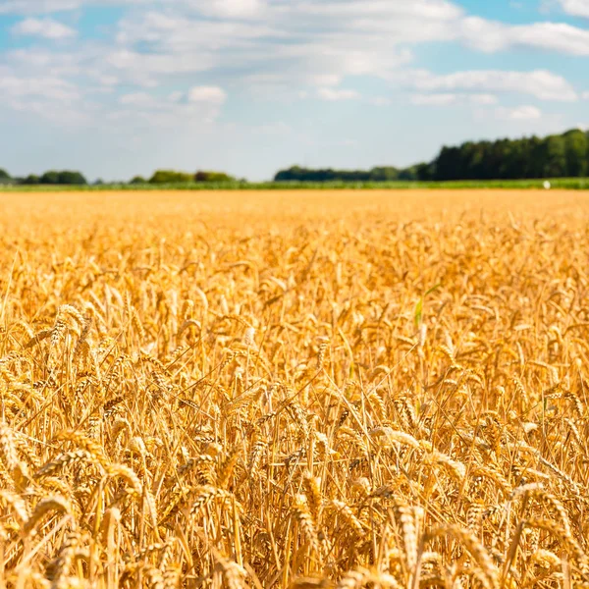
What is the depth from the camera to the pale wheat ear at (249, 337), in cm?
288.5
